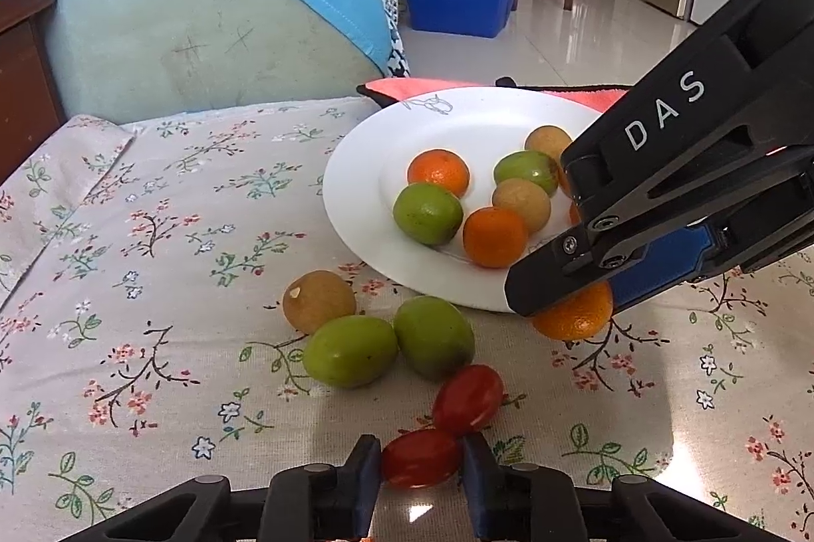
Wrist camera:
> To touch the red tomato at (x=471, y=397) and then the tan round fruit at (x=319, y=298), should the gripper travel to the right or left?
left
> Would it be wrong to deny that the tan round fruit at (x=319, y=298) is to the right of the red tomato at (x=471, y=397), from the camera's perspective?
no
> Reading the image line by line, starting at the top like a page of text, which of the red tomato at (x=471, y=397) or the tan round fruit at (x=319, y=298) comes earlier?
the tan round fruit
